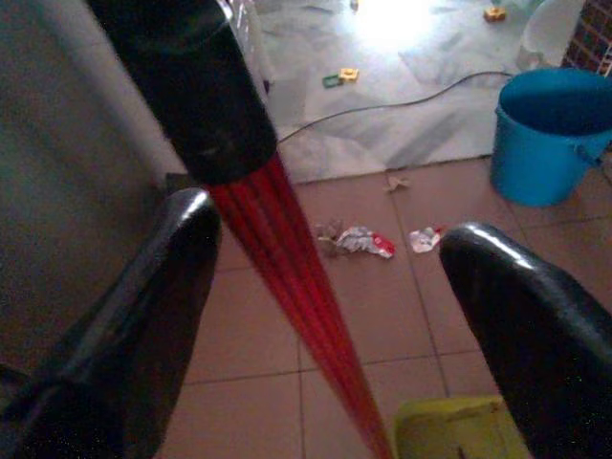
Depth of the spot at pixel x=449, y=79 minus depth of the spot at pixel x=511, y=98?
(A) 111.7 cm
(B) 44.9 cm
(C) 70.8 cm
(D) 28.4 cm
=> (B)
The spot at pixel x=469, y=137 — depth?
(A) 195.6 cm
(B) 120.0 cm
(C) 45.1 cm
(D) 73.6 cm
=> (B)
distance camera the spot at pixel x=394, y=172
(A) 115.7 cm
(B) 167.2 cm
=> (A)
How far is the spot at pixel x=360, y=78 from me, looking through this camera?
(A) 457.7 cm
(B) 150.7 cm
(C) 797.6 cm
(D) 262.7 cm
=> (B)
